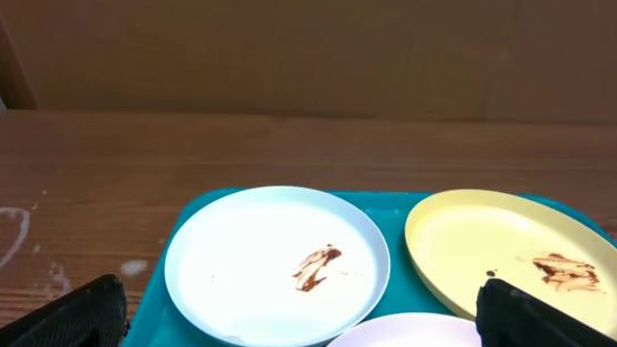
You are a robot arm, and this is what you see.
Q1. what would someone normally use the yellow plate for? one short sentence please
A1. it's normally used for serving or eating food.

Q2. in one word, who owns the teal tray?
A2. unknown

Q3. depth of the back white plate @ (276,265)
Give it in centimeters. Answer in JSON.
A3. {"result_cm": 32.0}

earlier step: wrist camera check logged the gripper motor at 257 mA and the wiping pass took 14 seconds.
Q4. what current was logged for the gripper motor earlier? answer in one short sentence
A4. the gripper motor was logged at 257 mA.

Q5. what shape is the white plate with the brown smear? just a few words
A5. round and shallow

